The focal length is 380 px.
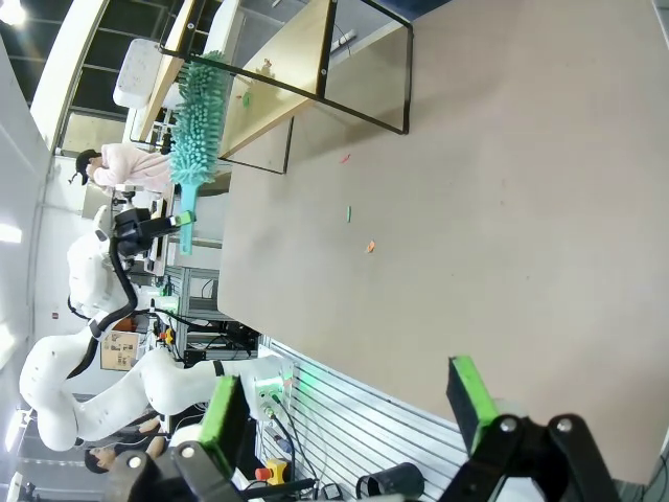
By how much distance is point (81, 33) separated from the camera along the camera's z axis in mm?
3955

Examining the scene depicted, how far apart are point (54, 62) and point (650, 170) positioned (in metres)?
6.295

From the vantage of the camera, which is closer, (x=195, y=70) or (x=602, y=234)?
(x=602, y=234)

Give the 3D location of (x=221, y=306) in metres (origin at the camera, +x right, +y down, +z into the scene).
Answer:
(-0.360, 0.152, 1.147)

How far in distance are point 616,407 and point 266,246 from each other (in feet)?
2.594

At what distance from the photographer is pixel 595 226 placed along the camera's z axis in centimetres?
29.9

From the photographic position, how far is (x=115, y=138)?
478.2cm

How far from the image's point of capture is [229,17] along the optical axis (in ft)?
5.583

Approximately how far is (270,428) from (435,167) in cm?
92.3

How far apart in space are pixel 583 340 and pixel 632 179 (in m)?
0.159

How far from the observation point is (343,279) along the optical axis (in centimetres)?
62.7

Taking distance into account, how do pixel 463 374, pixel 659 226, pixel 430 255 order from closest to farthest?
pixel 463 374 → pixel 659 226 → pixel 430 255

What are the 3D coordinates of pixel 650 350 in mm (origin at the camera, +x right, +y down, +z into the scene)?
(276, 81, 239)

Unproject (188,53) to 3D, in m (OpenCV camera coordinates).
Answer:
(-0.158, -0.221, 0.344)

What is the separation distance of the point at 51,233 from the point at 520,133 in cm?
607.3

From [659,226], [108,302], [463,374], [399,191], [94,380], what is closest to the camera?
[463,374]

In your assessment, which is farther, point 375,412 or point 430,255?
point 375,412

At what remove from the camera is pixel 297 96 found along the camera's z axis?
480 mm

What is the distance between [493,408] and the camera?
10.0cm

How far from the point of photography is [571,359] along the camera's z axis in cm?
30.6

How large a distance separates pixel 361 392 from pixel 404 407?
132 millimetres

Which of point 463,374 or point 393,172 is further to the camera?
point 393,172

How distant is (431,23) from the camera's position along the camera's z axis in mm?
498
